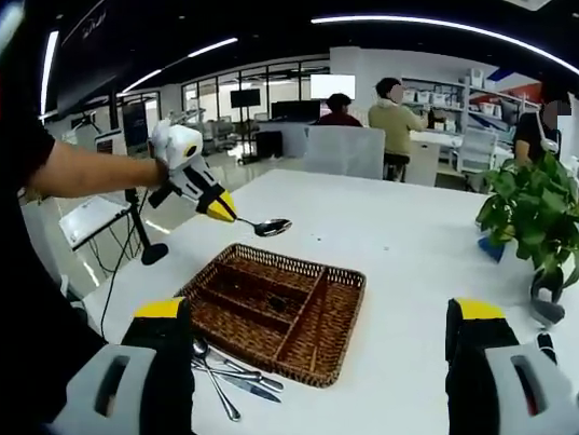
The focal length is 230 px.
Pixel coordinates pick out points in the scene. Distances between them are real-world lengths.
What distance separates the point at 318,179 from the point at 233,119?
5.301 meters

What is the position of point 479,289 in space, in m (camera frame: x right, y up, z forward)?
(0.485, -0.202, 0.419)

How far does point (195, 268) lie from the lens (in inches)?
23.12

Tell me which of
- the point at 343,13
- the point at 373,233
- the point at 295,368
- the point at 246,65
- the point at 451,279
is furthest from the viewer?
the point at 246,65

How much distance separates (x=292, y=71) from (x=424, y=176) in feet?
14.458

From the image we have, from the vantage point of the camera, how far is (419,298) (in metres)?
0.449

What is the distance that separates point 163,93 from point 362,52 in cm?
556.3

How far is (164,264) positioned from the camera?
1.959 ft

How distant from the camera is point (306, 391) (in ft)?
0.943

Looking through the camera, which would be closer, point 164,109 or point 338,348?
point 338,348

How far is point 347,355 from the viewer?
0.345 metres

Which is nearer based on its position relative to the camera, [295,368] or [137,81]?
[295,368]

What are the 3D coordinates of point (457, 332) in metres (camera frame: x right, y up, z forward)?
(0.068, -0.051, 0.067)

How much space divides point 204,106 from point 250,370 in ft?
21.679

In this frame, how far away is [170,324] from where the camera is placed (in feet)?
0.268

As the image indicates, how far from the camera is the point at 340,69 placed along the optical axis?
4.357 metres

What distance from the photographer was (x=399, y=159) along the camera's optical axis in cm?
210.0

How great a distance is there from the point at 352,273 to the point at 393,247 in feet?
0.718

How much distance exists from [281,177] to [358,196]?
46.2 centimetres

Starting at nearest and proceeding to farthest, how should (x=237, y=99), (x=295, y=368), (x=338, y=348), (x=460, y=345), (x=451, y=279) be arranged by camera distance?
(x=460, y=345)
(x=295, y=368)
(x=338, y=348)
(x=451, y=279)
(x=237, y=99)

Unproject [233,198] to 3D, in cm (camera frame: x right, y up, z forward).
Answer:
(-24.7, 8.3, 98.0)

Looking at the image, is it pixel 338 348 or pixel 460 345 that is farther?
pixel 338 348

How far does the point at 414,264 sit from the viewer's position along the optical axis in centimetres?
55.3
